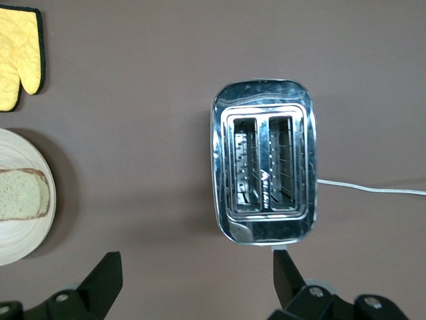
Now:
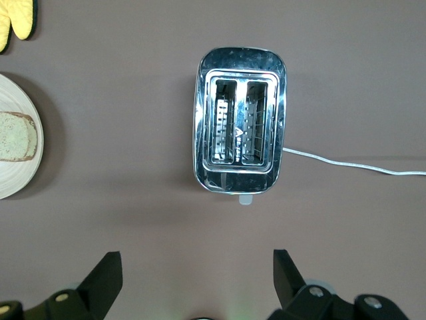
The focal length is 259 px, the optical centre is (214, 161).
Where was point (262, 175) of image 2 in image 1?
[297, 221]
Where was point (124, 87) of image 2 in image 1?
[135, 130]
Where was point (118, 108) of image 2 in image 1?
[131, 153]
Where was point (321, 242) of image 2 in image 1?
[370, 283]
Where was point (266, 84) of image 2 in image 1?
[290, 117]
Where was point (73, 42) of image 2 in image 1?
[81, 90]
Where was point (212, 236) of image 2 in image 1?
[243, 284]
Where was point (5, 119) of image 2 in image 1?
[17, 176]
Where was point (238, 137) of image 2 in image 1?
[265, 180]
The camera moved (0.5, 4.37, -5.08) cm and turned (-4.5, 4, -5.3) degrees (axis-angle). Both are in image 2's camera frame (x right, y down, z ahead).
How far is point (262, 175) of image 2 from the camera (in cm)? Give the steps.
In image 1: (297, 221)
Lens distortion: small
With the camera's turn undone = (297, 221) rotated by (4.5, -4, 5.3) degrees = (272, 205)
Shift in y = 205 − 175 = 30 px
Pixels from centre = 205 − 161 = 44 px
Depth = (focal length × move down − pixels from centre × move ahead) ÷ shift = (259 × 4.37 − 44 × (-5.08)) ÷ 30 = (1131.83 − (-223.52)) ÷ 30 = 1355.35 ÷ 30 = 45.2 cm
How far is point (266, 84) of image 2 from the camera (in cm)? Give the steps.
In image 1: (290, 117)
Lens distortion: small
With the camera's turn undone = (290, 117) rotated by (4.5, -4, 5.3) degrees = (276, 103)
Shift in y = 103 − 84 = 19 px
Pixels from centre = 103 − 161 = -58 px
Depth = (focal length × move down − pixels from centre × move ahead) ÷ shift = (259 × 4.37 − (-58) × (-5.08)) ÷ 19 = (1131.83 − 294.64) ÷ 19 = 837.19 ÷ 19 = 44.1 cm
